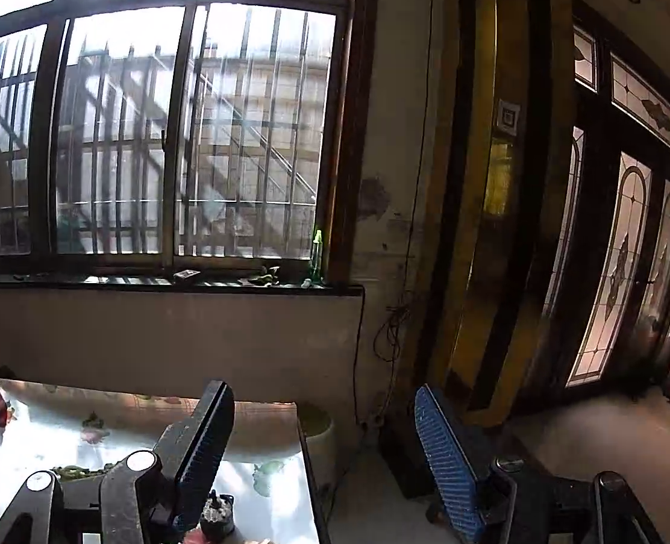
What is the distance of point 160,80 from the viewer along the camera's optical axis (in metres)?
1.174

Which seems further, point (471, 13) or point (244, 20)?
point (244, 20)

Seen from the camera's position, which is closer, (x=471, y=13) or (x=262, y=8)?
(x=471, y=13)

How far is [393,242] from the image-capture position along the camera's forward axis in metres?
1.457

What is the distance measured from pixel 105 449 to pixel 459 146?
54.61 inches

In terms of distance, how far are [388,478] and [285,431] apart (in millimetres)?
1074

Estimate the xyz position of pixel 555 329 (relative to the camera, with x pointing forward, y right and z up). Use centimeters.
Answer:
(192.8, 133.6, -32.7)

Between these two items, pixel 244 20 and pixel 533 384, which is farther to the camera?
pixel 533 384

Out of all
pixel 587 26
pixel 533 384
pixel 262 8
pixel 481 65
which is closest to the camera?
pixel 481 65

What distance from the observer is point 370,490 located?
144.7 cm

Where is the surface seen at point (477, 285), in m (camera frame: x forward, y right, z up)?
(1.182, 0.480, -0.041)

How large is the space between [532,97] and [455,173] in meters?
0.410

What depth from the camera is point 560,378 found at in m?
2.100

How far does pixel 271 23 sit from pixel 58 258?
4.229 ft

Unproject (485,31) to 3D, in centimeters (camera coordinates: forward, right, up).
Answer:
(98.8, 51.4, 82.5)

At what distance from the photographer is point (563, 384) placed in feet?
6.997

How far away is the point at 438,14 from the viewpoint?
3.904ft

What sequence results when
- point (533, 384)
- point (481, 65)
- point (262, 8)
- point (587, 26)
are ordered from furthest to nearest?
point (533, 384)
point (587, 26)
point (262, 8)
point (481, 65)

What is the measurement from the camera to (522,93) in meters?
1.014

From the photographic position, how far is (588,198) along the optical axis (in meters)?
1.703

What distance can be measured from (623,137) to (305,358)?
2285 mm

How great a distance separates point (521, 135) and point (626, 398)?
8.846ft

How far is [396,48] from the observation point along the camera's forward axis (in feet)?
3.986
